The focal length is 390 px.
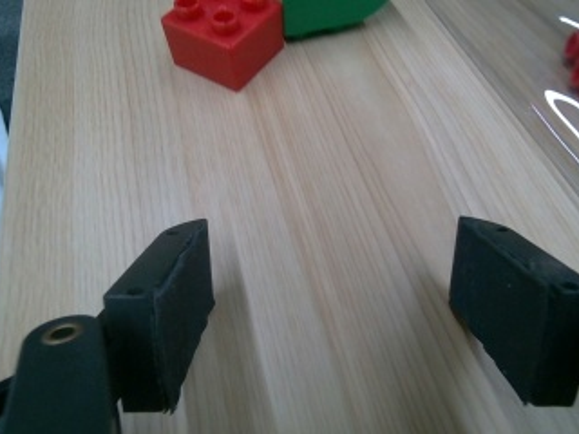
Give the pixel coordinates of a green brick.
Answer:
(324, 15)

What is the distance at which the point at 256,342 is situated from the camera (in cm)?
10.0

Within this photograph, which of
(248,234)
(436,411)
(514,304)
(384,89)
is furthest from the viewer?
(384,89)

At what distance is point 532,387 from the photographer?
65 mm

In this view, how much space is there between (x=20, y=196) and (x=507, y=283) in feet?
0.450

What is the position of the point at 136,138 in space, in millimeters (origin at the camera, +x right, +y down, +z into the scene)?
(-52, -27, 136)

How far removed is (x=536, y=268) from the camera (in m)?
0.065

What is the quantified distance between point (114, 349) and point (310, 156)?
0.280 ft

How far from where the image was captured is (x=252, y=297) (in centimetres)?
10.6

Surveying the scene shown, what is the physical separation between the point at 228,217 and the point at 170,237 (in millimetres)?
39

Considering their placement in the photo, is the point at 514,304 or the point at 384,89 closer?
the point at 514,304

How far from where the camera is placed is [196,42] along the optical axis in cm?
13.6

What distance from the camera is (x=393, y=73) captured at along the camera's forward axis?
14.9 cm

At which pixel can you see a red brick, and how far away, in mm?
[225,35], 132 mm

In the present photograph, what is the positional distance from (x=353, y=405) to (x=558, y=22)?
0.174m

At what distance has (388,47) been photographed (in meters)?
0.156

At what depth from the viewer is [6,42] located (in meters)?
1.201

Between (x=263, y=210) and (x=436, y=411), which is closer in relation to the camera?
(x=436, y=411)

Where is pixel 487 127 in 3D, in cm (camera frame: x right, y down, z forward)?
(6.8, -3.1, 13.4)
